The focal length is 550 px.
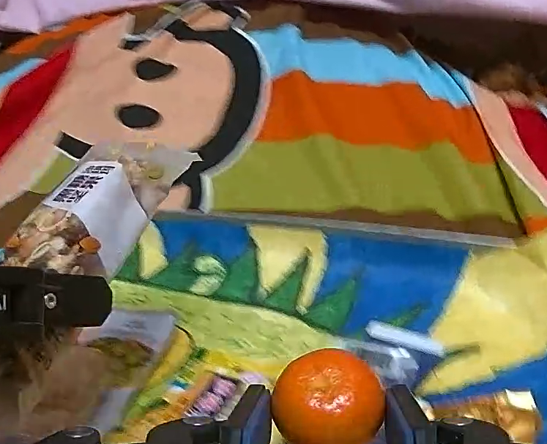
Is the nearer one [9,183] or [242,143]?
[9,183]

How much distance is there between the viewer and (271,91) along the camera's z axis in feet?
1.717

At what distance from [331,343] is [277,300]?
0.055 meters

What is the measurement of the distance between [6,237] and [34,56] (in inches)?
11.97

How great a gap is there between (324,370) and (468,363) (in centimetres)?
17.7

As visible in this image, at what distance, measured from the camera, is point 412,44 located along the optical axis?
24.92 inches

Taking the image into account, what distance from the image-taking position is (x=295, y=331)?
1.049ft

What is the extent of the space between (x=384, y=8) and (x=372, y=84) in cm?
14.4

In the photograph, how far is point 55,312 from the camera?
135 mm

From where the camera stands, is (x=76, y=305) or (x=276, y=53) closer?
(x=76, y=305)

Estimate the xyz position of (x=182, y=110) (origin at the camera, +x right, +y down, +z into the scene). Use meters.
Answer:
(-0.088, -0.108, 0.518)

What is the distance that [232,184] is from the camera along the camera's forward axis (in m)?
0.455

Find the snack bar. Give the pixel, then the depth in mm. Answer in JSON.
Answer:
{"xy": [102, 213], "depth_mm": 212}

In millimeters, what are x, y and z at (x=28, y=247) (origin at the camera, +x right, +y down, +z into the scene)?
(-95, 8, 197)

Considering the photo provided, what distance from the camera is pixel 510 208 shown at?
1.366 ft

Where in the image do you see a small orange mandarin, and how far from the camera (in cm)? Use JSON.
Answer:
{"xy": [329, 401], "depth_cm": 13.0}

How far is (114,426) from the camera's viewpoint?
9.66 inches

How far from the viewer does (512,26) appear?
2.131ft

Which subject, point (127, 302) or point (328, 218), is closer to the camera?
point (127, 302)
